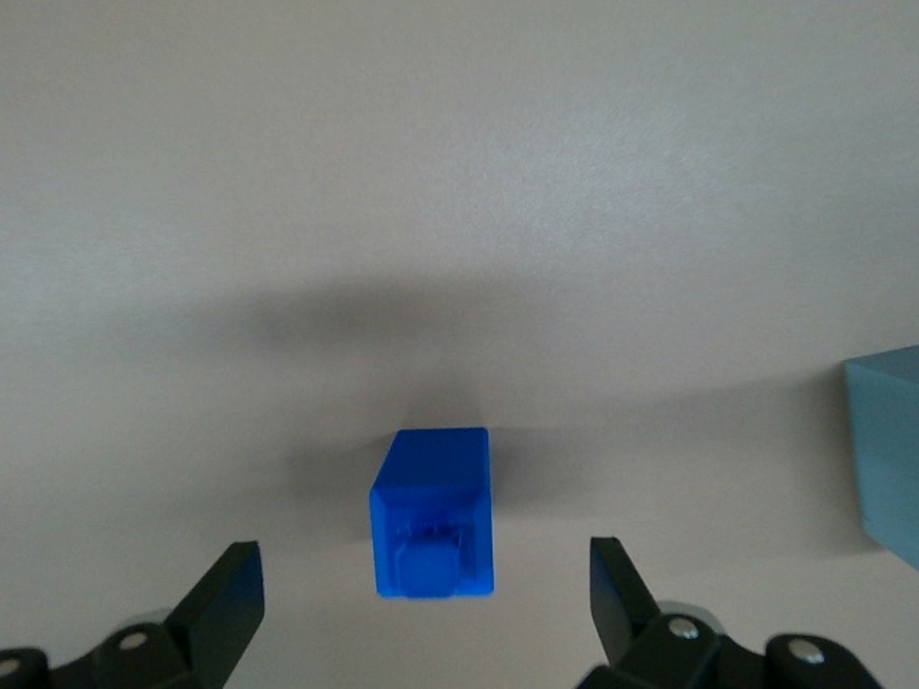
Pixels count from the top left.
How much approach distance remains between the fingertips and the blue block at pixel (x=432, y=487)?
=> 4.1 centimetres
